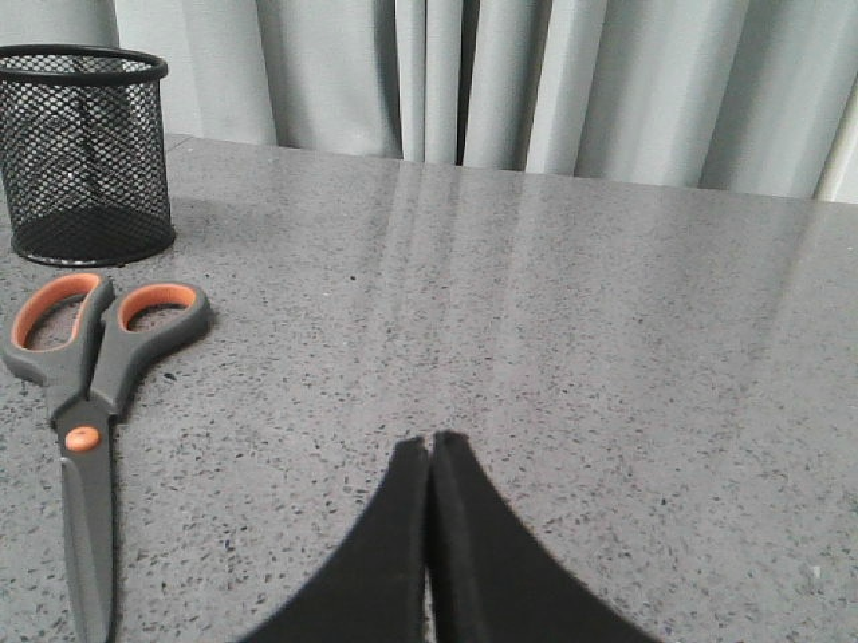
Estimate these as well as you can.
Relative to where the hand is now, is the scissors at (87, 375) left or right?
Left.
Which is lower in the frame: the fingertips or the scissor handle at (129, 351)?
The fingertips.
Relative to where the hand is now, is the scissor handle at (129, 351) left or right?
Left.
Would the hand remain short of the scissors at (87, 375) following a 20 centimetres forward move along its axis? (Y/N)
N.
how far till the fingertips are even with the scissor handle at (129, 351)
13.8 centimetres.
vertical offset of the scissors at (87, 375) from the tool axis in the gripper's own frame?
Down by 3.9 centimetres.
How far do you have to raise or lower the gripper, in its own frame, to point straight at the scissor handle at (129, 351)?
Down by 3.5 centimetres.
